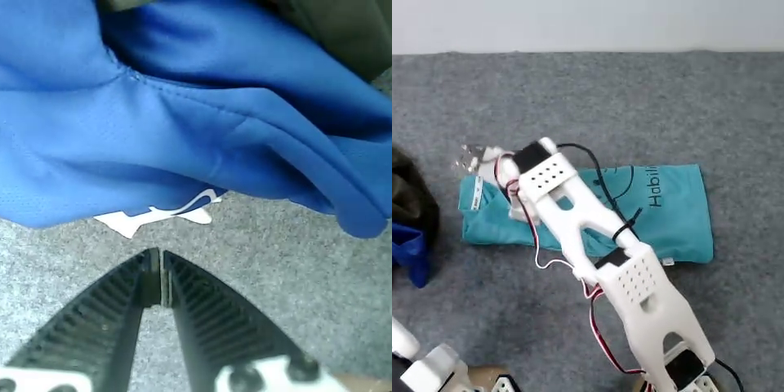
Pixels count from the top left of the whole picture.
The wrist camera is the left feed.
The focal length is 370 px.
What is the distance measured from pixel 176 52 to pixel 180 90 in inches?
0.63

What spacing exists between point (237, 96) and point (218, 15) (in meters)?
0.025

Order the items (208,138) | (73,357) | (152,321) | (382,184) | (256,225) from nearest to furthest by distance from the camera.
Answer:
1. (73,357)
2. (208,138)
3. (382,184)
4. (256,225)
5. (152,321)

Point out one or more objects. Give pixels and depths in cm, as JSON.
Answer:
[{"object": "blue shirt", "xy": [166, 123], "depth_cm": 11.0}]

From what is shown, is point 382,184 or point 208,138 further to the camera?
point 382,184

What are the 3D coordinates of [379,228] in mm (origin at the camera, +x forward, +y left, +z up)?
(143, -69, -12)

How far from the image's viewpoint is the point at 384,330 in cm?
23.6

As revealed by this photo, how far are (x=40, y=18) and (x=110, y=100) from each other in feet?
0.088

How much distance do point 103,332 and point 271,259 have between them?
0.507 ft

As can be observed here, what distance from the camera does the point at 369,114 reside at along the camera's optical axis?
142mm

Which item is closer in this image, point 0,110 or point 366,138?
point 0,110

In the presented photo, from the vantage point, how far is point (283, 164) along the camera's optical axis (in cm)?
13.1

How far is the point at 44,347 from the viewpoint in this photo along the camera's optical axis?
8.3 centimetres

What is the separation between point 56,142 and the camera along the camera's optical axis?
0.393 feet

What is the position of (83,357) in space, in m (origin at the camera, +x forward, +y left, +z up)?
(0.080, 0.025, -0.035)

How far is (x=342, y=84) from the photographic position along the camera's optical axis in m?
0.133

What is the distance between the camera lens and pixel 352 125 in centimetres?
14.7

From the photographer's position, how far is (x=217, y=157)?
120mm
